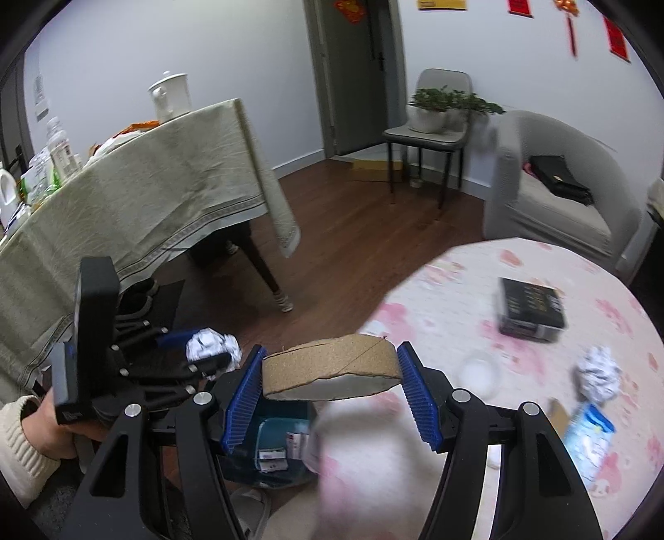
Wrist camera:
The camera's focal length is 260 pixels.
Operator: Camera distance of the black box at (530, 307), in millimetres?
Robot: 176
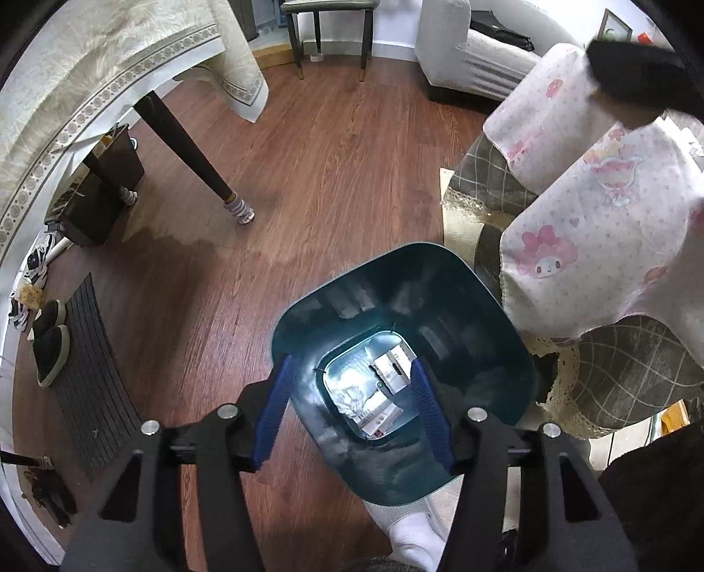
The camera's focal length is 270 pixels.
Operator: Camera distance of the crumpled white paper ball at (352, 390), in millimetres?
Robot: 470
